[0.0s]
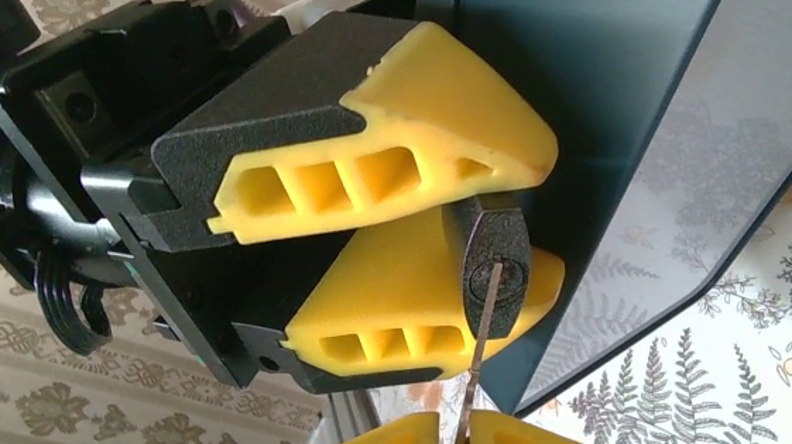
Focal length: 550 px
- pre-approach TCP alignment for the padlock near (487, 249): 0in to the right, then 1in up
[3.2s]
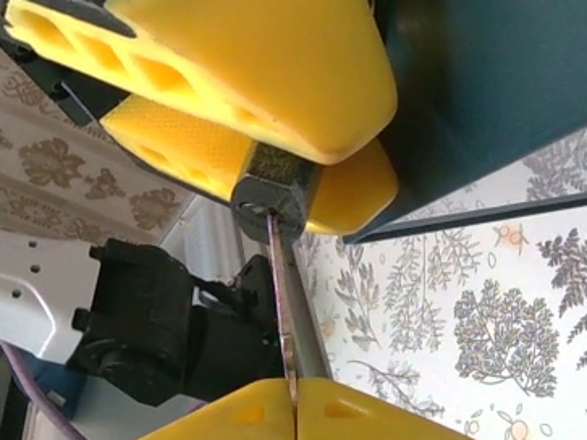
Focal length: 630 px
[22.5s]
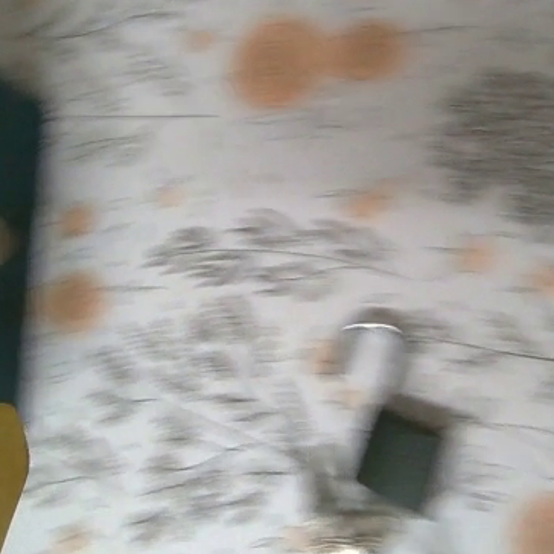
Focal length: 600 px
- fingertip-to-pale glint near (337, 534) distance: 6in
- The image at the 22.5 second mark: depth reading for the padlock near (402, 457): 8in
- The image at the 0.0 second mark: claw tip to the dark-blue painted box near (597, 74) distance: 3in
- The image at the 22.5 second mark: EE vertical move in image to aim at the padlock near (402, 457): down
